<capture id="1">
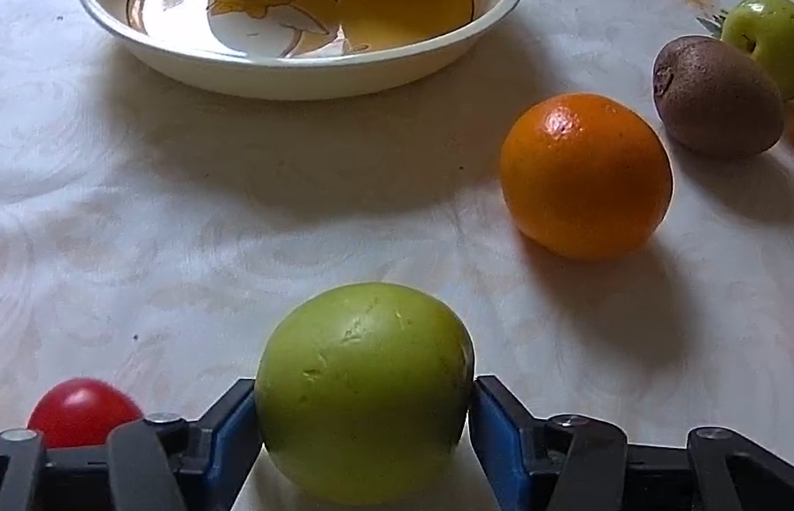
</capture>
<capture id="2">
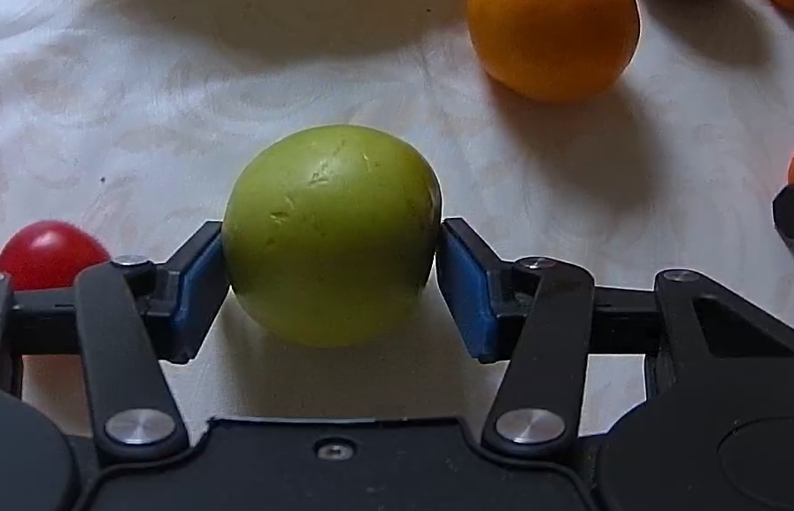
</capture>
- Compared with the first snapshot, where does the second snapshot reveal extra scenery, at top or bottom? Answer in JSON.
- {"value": "bottom"}
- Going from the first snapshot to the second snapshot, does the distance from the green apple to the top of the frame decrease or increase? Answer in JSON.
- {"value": "decrease"}
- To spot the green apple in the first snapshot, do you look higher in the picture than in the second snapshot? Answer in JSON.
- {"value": "no"}
